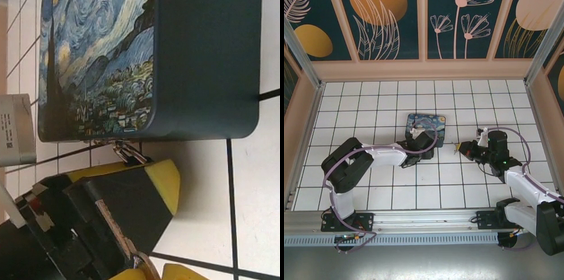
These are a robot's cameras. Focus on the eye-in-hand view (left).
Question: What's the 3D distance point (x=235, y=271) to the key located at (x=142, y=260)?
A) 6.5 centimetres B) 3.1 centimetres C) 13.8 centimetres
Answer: C

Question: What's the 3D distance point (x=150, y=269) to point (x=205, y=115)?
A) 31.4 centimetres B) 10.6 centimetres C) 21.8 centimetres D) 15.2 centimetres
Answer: B

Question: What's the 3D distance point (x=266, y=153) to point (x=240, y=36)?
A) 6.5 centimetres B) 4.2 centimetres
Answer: A

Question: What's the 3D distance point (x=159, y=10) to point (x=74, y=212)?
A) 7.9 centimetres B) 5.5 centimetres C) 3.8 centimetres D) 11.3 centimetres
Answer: D

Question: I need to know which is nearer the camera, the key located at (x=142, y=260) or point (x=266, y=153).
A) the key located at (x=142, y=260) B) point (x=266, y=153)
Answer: A

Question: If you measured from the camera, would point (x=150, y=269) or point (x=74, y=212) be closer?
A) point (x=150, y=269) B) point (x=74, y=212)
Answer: A

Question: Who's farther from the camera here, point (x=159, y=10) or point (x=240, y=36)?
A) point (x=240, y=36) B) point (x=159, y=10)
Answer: A

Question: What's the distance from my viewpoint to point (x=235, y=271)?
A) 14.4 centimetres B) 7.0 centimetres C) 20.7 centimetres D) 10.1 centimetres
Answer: C

